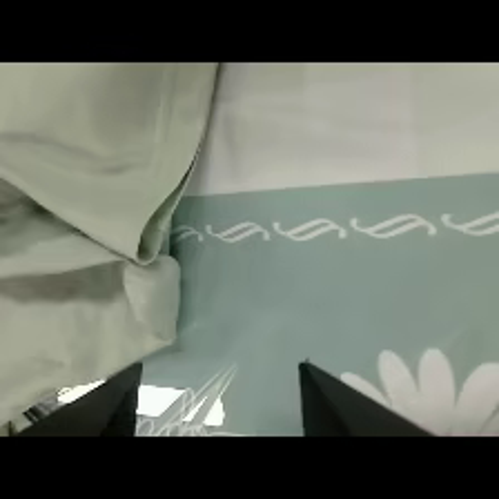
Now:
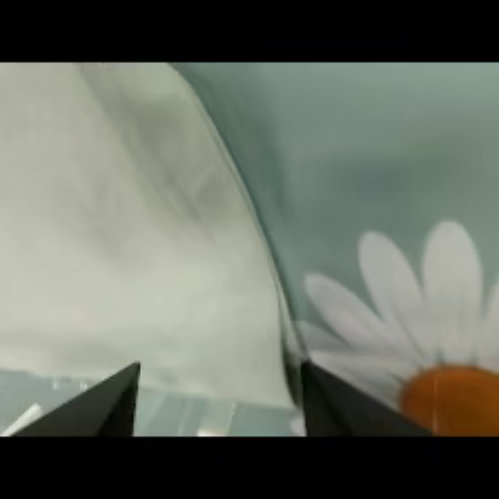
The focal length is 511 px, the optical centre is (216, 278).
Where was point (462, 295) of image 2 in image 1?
[438, 391]
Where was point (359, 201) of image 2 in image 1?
[376, 328]
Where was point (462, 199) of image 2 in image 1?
[438, 333]
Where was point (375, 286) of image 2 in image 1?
[384, 381]
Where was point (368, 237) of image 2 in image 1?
[380, 350]
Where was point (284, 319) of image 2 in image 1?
hidden
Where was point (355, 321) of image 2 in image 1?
hidden
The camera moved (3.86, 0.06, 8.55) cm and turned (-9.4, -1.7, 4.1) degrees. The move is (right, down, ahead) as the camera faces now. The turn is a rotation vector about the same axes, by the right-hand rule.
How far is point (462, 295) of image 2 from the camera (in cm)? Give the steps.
Match in image 1: (438, 391)
Lens distortion: small
Without the rotation = (438, 391) rotated by (9.4, 1.7, -4.1) degrees = (456, 290)
Disparity in x = 456 − 462 = -6 px, too small to triangulate
Estimated depth ≈ 13.8 cm
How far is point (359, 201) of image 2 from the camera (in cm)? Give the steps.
Match in image 1: (376, 328)
Lens distortion: small
Without the rotation = (376, 328) rotated by (9.4, 1.7, -4.1) degrees = (393, 232)
Disparity in x = 393 − 359 = 34 px
Pixels from centre = 393 − 216 = 177 px
Depth = (focal length × move right − pixels from centre × move ahead) ÷ disparity = (511 × 3.86 − 177 × 8.55) ÷ 34 = (1972.46 − 1513.35) ÷ 34 = 459.11 ÷ 34 = 13.5 cm
